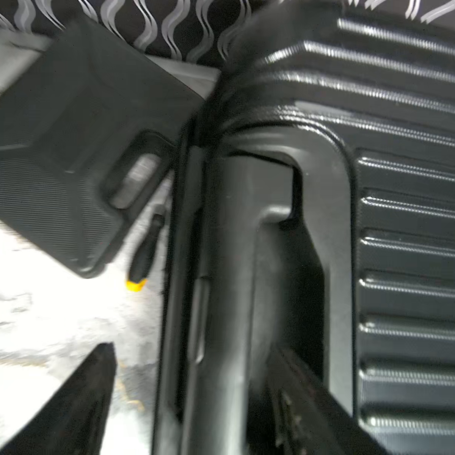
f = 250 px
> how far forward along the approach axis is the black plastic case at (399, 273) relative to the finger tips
About 4 centimeters
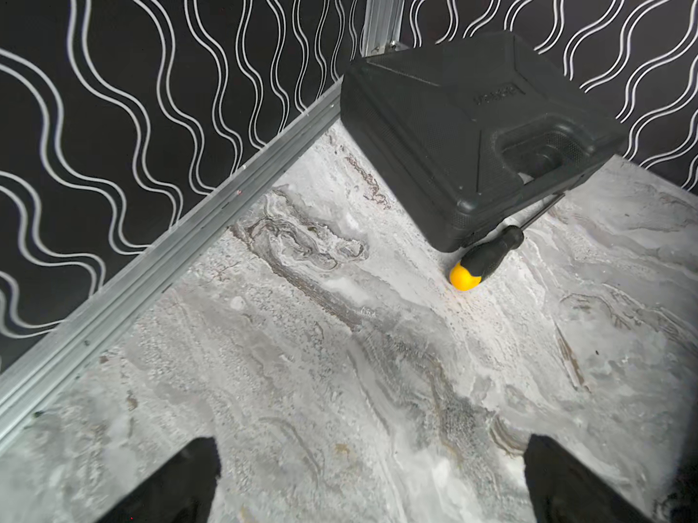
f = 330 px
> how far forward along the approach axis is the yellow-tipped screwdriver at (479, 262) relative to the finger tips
About 18 centimeters
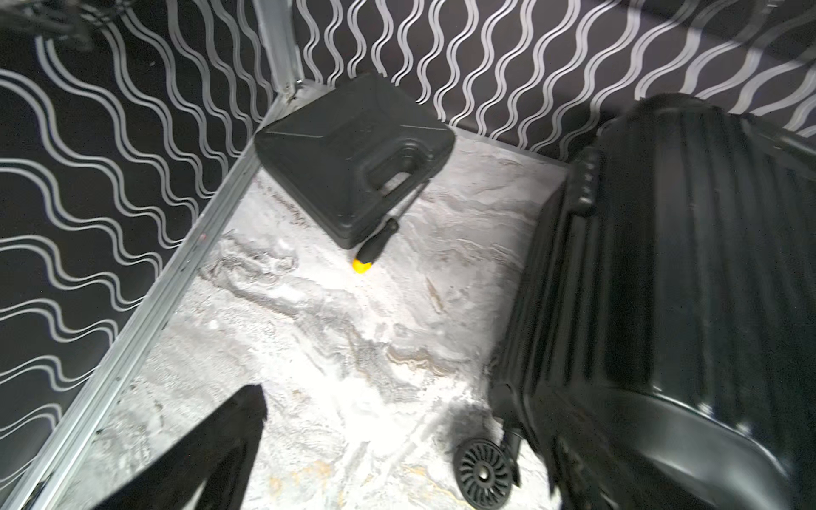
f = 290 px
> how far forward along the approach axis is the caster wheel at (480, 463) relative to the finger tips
About 10 centimeters
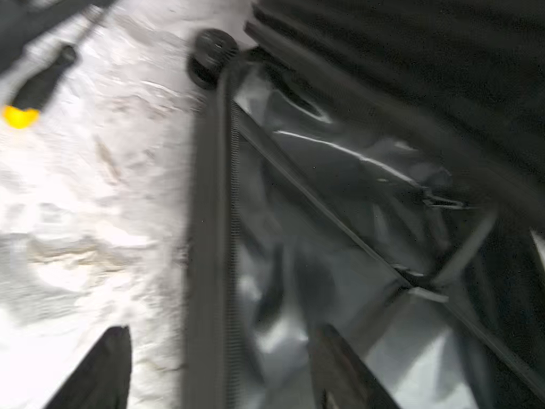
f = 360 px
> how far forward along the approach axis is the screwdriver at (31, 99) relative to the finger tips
About 21 centimeters
